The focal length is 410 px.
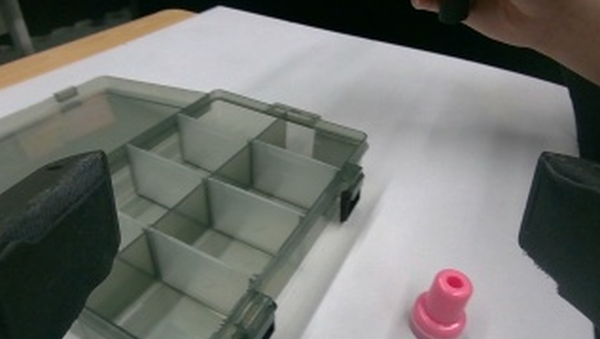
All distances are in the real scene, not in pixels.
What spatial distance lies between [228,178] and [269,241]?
5.0 centimetres

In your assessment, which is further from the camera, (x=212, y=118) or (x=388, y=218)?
(x=212, y=118)

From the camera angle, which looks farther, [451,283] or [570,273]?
[451,283]

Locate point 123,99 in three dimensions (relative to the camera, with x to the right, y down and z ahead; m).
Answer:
(-0.170, -0.067, 0.391)

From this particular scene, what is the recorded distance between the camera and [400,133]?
37.8 centimetres

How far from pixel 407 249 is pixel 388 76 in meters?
0.277

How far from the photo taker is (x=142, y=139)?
267 millimetres

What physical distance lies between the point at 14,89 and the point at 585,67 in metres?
0.487

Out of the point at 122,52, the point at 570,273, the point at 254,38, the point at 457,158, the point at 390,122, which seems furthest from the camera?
the point at 254,38

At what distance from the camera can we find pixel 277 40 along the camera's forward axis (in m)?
0.557

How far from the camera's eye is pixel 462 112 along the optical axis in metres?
0.422

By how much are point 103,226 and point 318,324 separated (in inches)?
6.32

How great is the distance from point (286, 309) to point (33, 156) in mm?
232

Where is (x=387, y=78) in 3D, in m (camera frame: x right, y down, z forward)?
(0.100, -0.104, 0.477)

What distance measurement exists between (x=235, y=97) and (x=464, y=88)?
285mm

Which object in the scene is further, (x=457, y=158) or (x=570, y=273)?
(x=457, y=158)

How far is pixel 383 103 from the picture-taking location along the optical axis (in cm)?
42.6

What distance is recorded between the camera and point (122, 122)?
0.355 meters

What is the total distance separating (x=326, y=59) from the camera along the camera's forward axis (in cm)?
51.1

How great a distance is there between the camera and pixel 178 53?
0.495m

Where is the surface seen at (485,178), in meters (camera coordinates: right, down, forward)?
(0.148, 0.008, 0.330)

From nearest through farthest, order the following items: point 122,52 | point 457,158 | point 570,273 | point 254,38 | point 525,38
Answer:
point 570,273 < point 525,38 < point 457,158 < point 122,52 < point 254,38

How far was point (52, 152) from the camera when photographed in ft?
1.019
